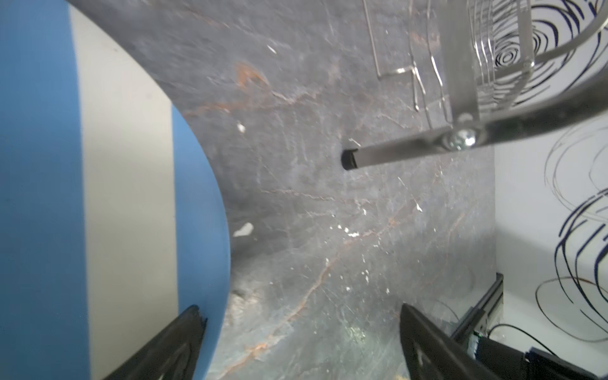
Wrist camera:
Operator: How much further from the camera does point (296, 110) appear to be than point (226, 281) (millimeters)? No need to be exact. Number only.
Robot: 38
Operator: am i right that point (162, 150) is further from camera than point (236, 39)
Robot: No.
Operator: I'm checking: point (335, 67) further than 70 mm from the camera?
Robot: Yes.
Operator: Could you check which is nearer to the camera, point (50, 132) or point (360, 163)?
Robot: point (50, 132)
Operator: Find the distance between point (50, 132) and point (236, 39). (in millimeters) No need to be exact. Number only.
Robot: 91
